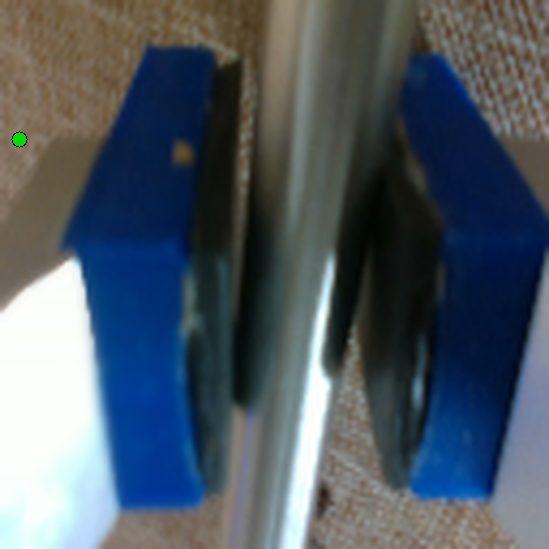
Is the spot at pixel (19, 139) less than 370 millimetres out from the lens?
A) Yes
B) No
A
